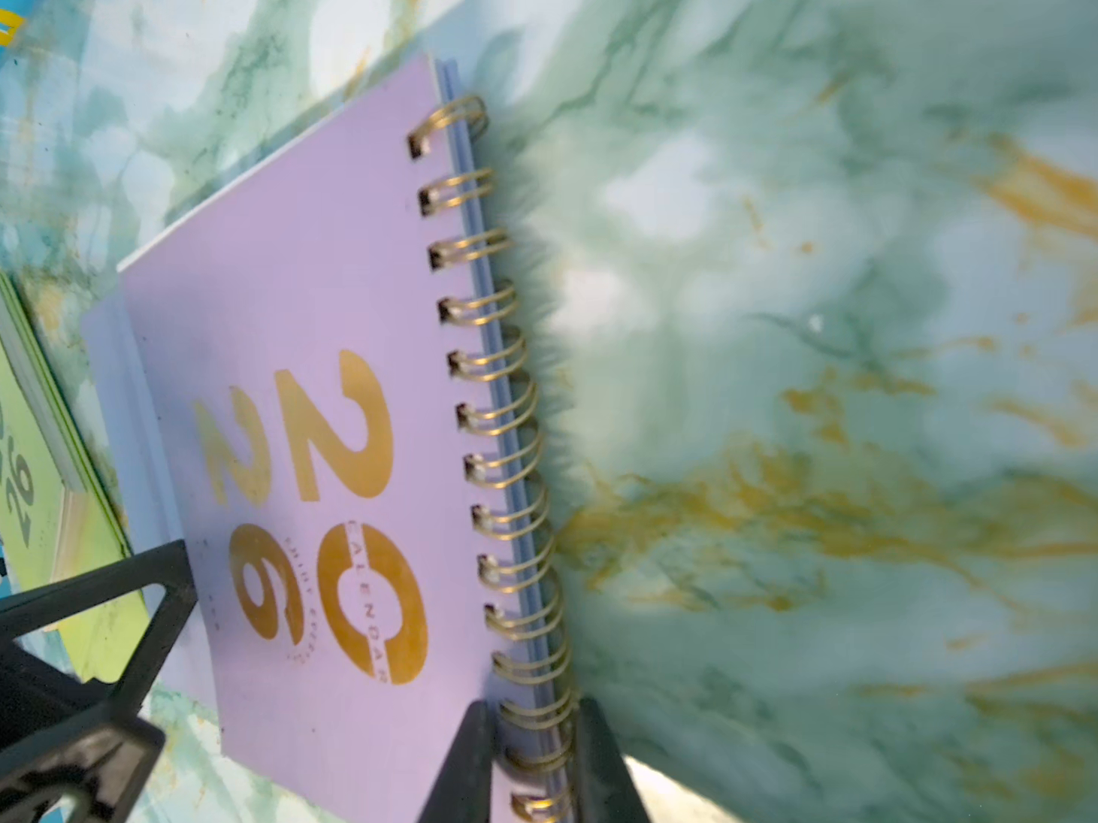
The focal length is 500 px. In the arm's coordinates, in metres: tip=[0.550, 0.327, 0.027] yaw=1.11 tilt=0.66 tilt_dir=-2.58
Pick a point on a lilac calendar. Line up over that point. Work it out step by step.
Lilac calendar: pixel (315, 483)
Spot straight below the gripper: (520, 729)
Gap right in the image ≈ -0.057 m
Gap up in the image ≈ 0.038 m
Image right, in the arm's axes = (cos(yaw), sin(yaw)) = (cos(1.11), sin(1.11)) = (0.445, 0.896)
Image up, in the arm's axes = (-sin(yaw), cos(yaw)) = (-0.896, 0.445)
Move = gap right * image right + gap up * image up = -0.057 * (0.445, 0.896) + 0.038 * (-0.896, 0.445) = (-0.059, -0.034) m
Goal = tip + move = (0.550, 0.327) + (-0.059, -0.034) = (0.491, 0.293) m
Length of the move = sqrt((-0.059)^2 + (-0.034)^2) = 0.068 m
Lined up before moving (within 0.02 m)? 0.068 >= 0.02, so no
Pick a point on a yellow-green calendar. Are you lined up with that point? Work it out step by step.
Yellow-green calendar: pixel (25, 468)
Spot straight below the gripper: (520, 729)
Gap right in the image ≈ -0.325 m
Gap up in the image ≈ 0.011 m
Image right, in the arm's axes = (cos(yaw), sin(yaw)) = (cos(1.11), sin(1.11)) = (0.445, 0.896)
Image up, in the arm's axes = (-sin(yaw), cos(yaw)) = (-0.896, 0.445)
Move = gap right * image right + gap up * image up = -0.325 * (0.445, 0.896) + 0.011 * (-0.896, 0.445) = (-0.154, -0.286) m
Goal = tip + move = (0.550, 0.327) + (-0.154, -0.286) = (0.396, 0.041) m
Length of the move = sqrt((-0.154)^2 + (-0.286)^2) = 0.325 m
Lined up (within 0.02 m)? 0.325 >= 0.02, so no
